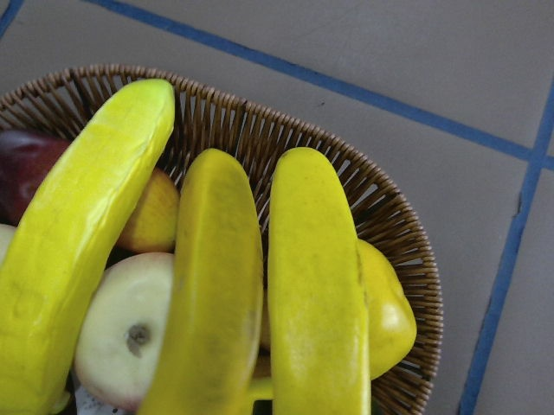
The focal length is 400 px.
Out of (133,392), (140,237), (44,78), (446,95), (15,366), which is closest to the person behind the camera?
(15,366)

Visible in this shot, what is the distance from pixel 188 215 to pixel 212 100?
0.298ft

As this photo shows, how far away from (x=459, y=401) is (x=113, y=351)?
0.215 metres

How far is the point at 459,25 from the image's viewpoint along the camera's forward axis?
11.84 inches

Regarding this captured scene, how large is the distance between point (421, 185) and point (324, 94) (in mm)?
95

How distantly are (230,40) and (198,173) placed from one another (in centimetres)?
14.5

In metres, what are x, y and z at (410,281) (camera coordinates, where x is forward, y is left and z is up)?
(0.235, -0.078, -0.044)

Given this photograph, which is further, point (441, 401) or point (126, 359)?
point (441, 401)

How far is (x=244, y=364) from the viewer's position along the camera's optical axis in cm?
15.3

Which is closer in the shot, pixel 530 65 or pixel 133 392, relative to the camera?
pixel 133 392

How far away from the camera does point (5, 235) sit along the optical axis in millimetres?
205

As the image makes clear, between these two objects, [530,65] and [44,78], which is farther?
[530,65]

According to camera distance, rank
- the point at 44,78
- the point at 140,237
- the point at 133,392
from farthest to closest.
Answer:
1. the point at 44,78
2. the point at 140,237
3. the point at 133,392

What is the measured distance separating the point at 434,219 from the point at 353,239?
15.9 cm

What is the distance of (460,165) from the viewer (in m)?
0.284

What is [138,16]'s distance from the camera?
0.299 meters

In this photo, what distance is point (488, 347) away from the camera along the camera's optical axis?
0.867 feet

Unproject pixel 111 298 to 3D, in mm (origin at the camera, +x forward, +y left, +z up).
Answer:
(190, 79, -44)

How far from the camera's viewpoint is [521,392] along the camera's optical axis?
260mm

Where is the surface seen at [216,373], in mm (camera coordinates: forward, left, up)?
(149, 23, -62)

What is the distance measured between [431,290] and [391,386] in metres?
0.060

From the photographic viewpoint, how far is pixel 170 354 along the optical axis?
0.516 feet

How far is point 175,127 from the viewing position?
26.2cm
